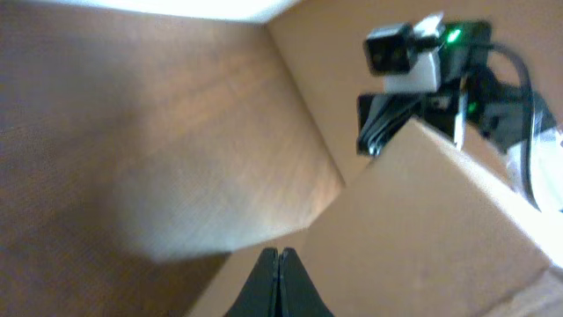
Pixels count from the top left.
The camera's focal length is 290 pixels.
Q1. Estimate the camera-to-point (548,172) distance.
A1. 33 centimeters.

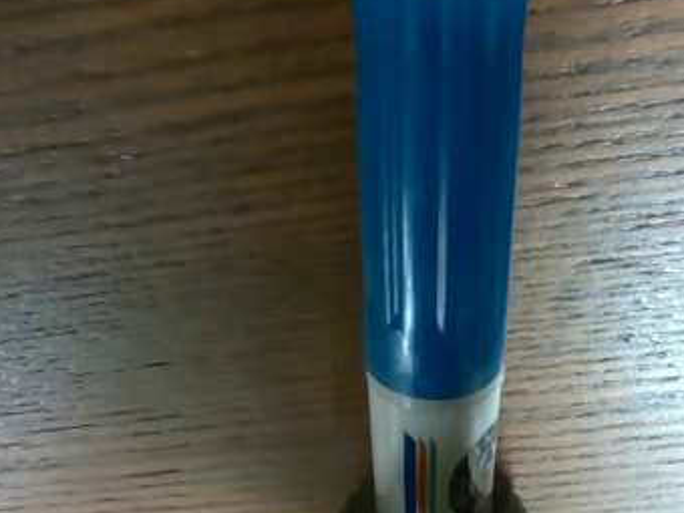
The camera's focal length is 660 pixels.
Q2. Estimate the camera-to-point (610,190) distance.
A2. 7 centimeters.

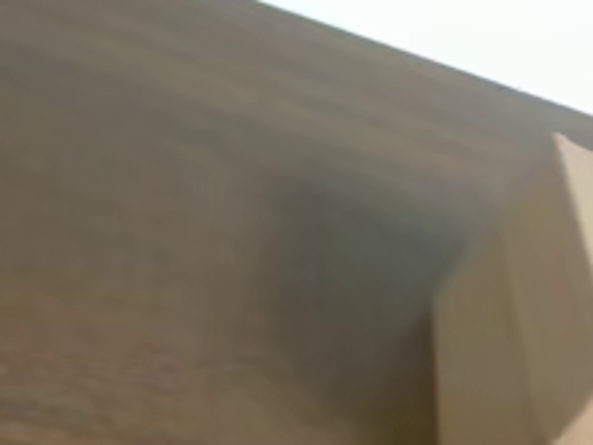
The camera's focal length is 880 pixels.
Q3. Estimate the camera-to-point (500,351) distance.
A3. 34 centimeters.

